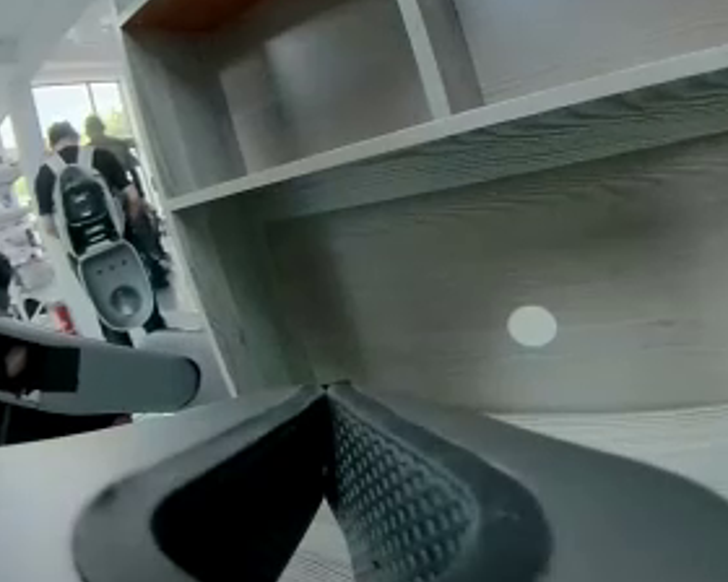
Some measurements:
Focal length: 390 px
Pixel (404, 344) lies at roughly 493mm from the camera.
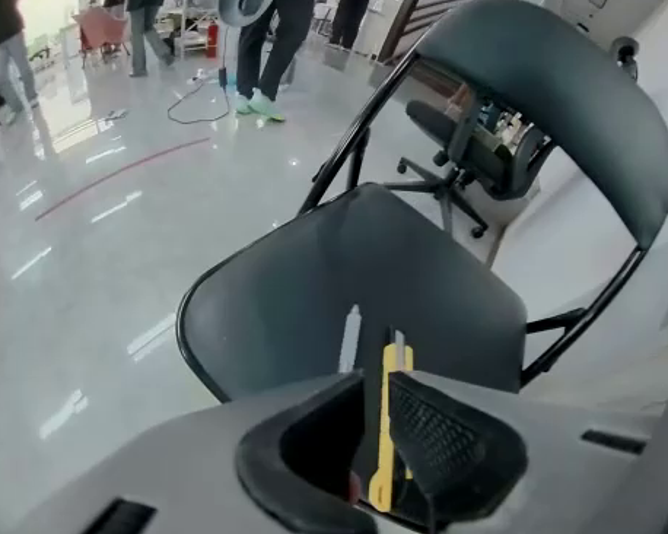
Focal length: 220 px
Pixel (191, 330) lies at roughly 184mm from the camera.
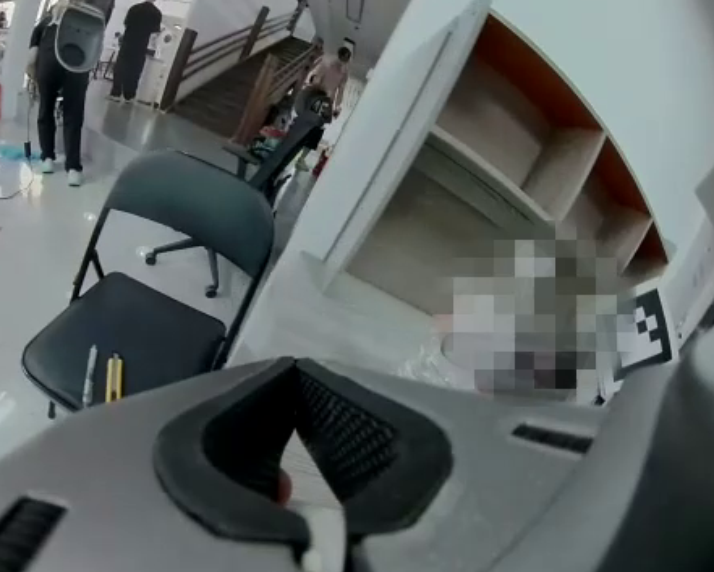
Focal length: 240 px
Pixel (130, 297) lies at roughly 482mm from the camera.
